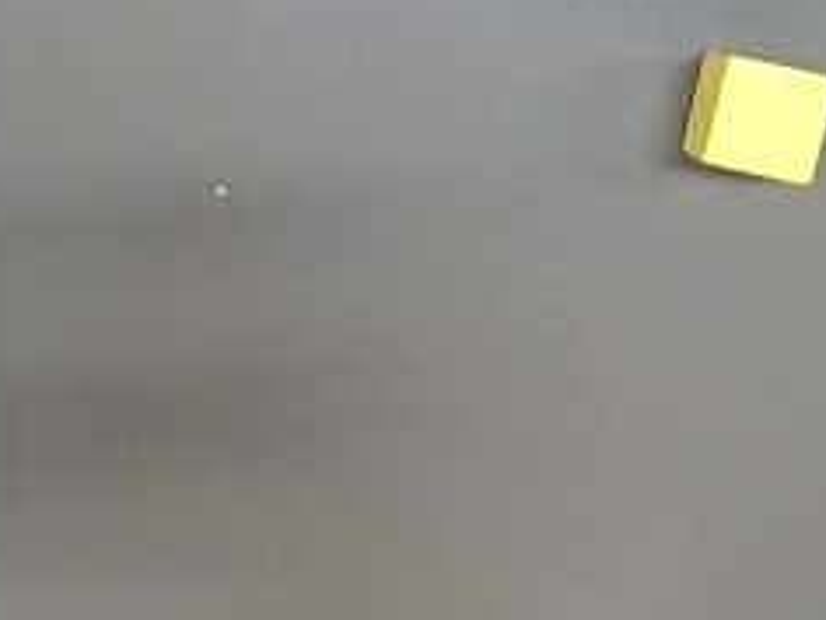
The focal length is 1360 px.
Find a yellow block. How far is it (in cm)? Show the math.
Position in the image: (761, 117)
Endpoints: (695, 103), (825, 132)
Size in pixels = √((825 − 695)² + (132 − 103)²) = 133 px
True size ≈ 5.8 cm
Depth = focal length × true size / size in pixels = 1360 × 5.8 / 133 = 59.3 cm
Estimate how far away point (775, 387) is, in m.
0.668
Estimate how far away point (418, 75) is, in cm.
64.3
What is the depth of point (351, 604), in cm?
68.6
